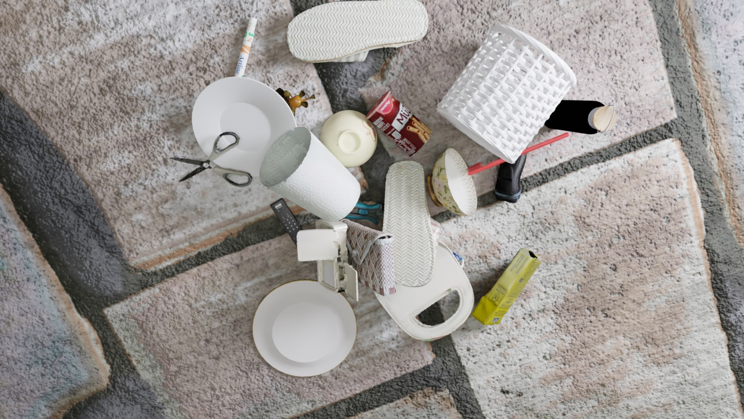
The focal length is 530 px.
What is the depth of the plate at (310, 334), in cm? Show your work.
Edge pixels: (252, 328), (356, 328)
Real size parallel to the image plane ≈ 23.0 cm
Size in pixels = 356 - 252 = 104 px
Depth = focal length * real size / size in pixels = 530 * 23.0 / 104 = 117.2 cm
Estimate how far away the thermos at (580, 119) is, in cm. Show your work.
Edge pixels: (550, 116), (616, 119)
Real size parallel to the image plane ≈ 12.6 cm
Size in pixels = sqrt((616 - 550)^2 + (119 - 116)^2) = 66 px
Depth = focal length * real size / size in pixels = 530 * 12.6 / 66 = 101.2 cm
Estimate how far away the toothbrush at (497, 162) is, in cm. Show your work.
Edge pixels: (467, 171), (568, 136)
Real size parallel to the image plane ≈ 21.8 cm
Size in pixels = sqrt((568 - 467)^2 + (171 - 136)^2) = 107 px
Depth = focal length * real size / size in pixels = 530 * 21.8 / 107 = 108.0 cm
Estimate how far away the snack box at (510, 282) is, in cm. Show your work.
Edge pixels: (532, 252), (480, 322)
Real size parallel to the image plane ≈ 18.7 cm
Size in pixels = sqrt((532 - 480)^2 + (322 - 252)^2) = 87 px
Depth = focal length * real size / size in pixels = 530 * 18.7 / 87 = 113.9 cm
